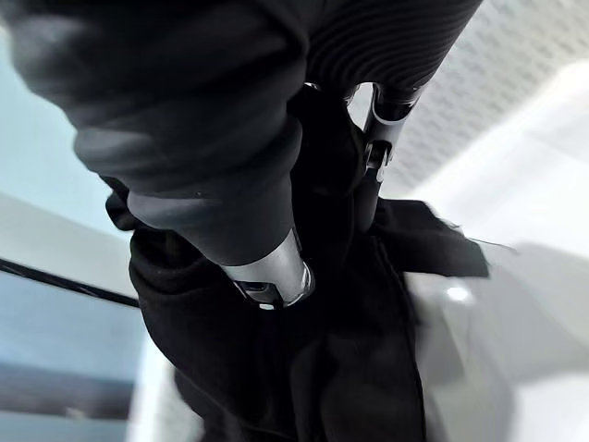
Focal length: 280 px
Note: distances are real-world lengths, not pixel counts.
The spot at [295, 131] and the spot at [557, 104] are 19.5 cm apart.
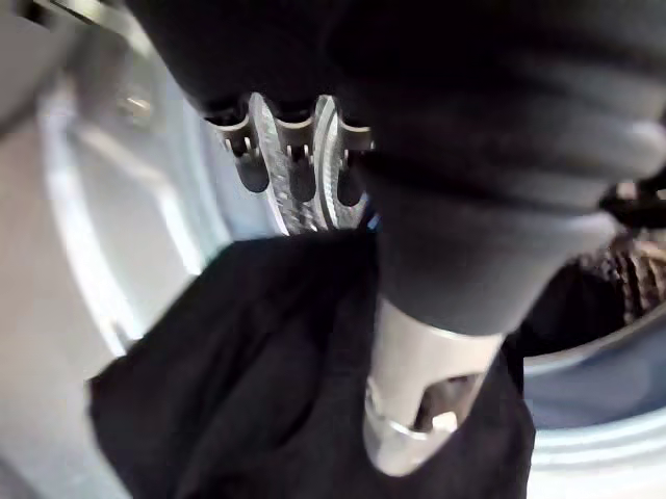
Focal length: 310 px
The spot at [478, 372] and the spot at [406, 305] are 2.2 cm apart.
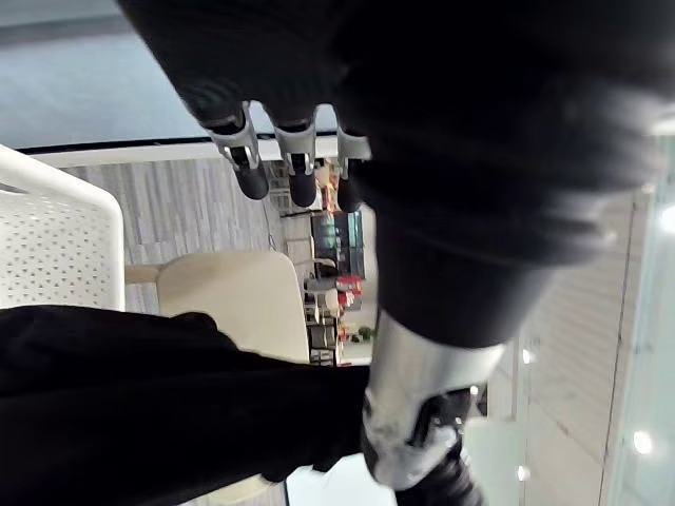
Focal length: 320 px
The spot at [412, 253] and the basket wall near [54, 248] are 41.2 cm apart.
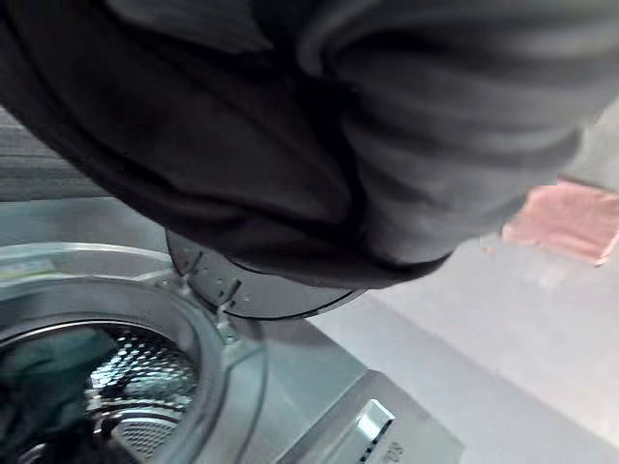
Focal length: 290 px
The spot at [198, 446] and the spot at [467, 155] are 32.9 cm apart.
